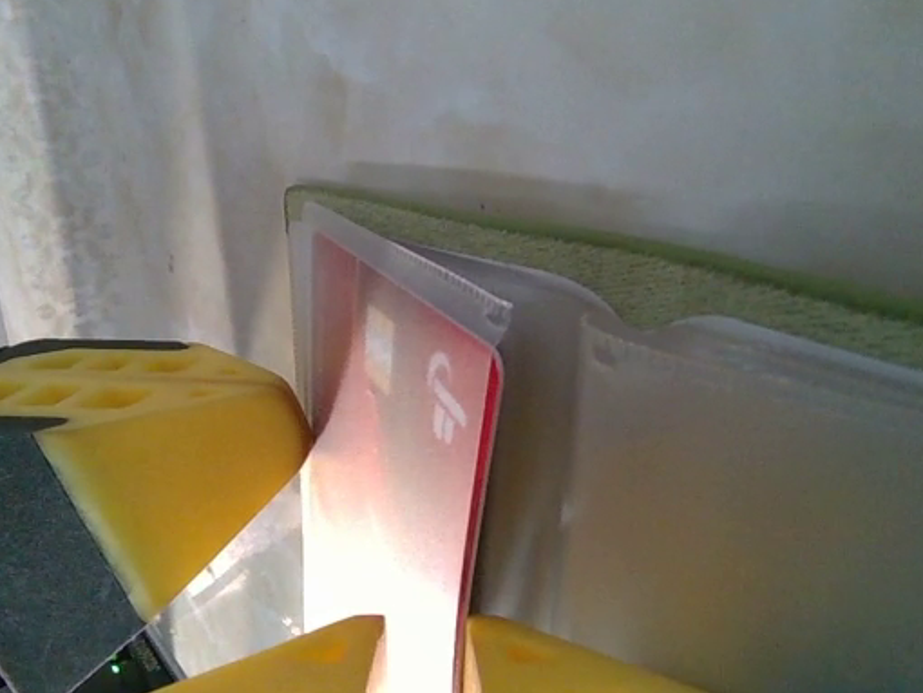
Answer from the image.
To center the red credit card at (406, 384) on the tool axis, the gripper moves 0.3 centimeters to the left and 2.4 centimeters up.
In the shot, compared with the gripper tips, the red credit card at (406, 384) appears higher.
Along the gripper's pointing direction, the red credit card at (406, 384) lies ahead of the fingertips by 3.1 centimeters.
